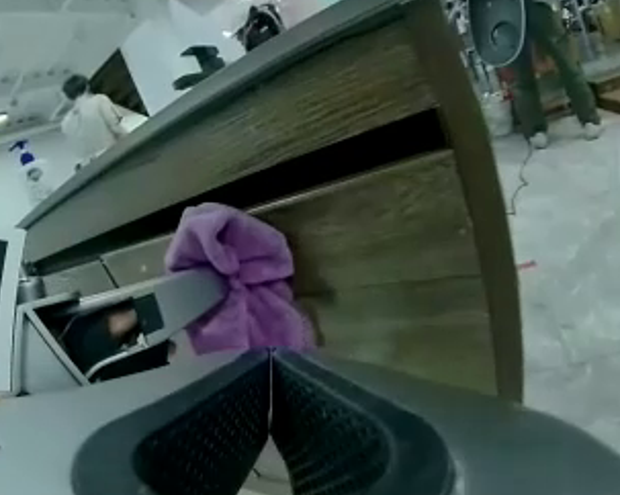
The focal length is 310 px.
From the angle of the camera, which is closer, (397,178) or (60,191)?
(397,178)

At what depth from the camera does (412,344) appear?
224mm

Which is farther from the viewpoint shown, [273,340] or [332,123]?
[273,340]

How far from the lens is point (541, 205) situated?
3.970 ft

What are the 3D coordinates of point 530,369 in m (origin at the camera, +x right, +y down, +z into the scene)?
(0.530, 0.302, 0.669)

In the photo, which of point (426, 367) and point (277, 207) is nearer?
point (277, 207)

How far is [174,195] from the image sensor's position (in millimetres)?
220

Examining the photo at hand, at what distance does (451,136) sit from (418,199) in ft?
0.127

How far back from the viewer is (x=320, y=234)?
0.660ft

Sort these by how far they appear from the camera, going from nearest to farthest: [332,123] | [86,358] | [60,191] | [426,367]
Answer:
[86,358]
[332,123]
[426,367]
[60,191]

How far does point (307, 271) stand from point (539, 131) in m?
2.188

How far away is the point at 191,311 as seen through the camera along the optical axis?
170mm

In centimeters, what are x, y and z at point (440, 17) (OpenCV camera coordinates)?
(6.5, -10.4, 11.7)

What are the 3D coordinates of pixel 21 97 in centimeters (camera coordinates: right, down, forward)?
(-372.1, -185.1, 268.8)

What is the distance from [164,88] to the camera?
326.8cm

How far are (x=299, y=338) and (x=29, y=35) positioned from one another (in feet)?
13.612

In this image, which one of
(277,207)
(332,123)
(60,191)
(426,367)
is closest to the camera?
(332,123)

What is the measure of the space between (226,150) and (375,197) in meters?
0.098

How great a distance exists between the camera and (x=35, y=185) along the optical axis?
0.471 m

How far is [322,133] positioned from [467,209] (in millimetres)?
90

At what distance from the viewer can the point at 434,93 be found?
0.137 metres

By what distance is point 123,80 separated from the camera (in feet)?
11.167

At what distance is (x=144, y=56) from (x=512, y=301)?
4309 mm
